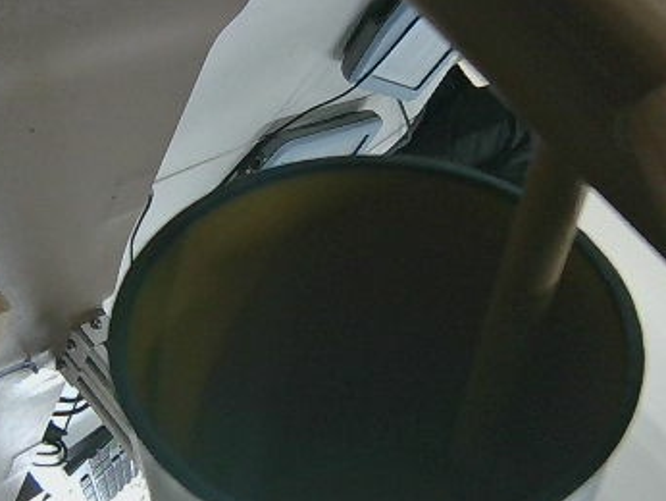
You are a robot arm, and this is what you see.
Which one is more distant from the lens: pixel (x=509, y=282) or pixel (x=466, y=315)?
Pixel (x=466, y=315)
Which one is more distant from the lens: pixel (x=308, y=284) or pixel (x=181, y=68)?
Pixel (x=181, y=68)
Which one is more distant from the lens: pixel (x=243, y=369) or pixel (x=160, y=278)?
Pixel (x=243, y=369)
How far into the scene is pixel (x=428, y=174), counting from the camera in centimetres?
15.9 centimeters
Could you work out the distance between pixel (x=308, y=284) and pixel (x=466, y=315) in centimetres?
3.1 centimeters
